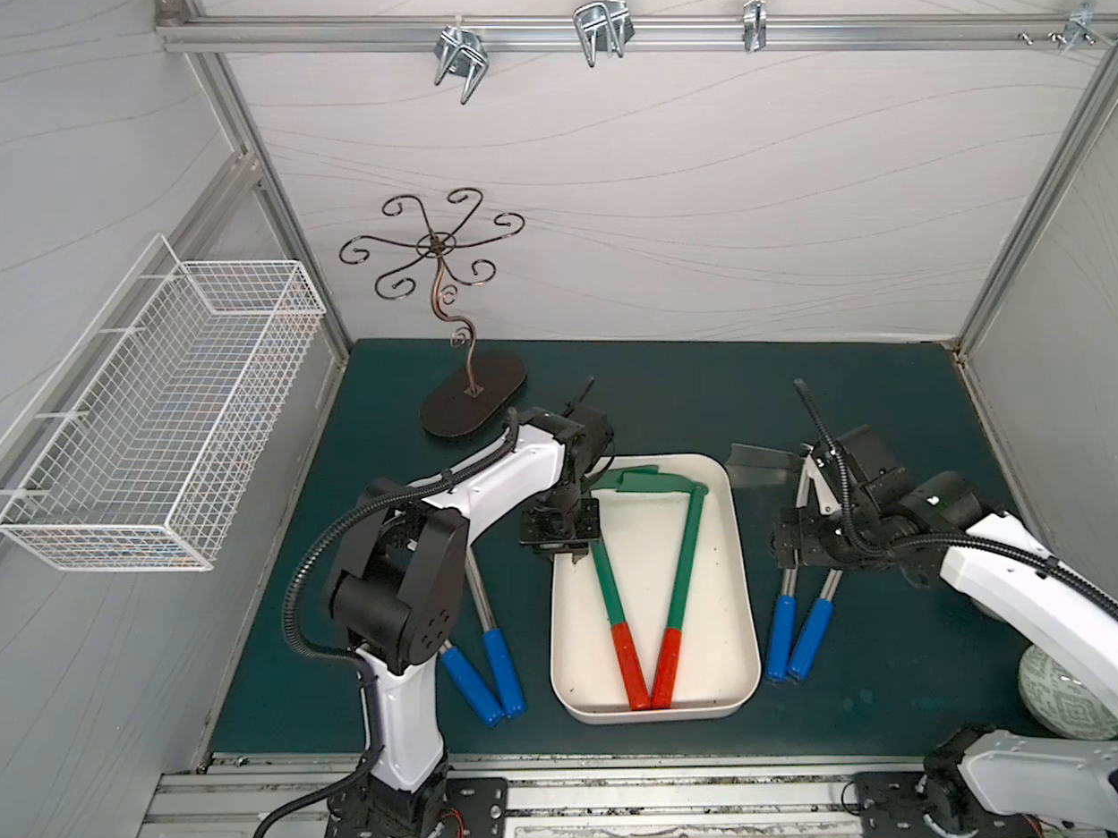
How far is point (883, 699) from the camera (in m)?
0.840
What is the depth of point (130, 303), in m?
0.730
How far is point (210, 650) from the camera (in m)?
0.868
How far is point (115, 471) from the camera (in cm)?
67.4
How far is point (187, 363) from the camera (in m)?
0.777
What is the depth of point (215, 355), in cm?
78.4
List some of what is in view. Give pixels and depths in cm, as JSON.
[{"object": "bronze scroll jewelry stand", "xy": [437, 254], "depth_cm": 92.8}, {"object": "white wire basket", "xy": [149, 440], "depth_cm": 70.5}, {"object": "aluminium base rail", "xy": [192, 816], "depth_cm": 76.6}]
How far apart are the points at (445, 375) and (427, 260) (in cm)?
29.4
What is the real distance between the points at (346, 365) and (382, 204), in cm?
36.7
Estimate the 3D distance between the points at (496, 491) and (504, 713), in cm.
37.9
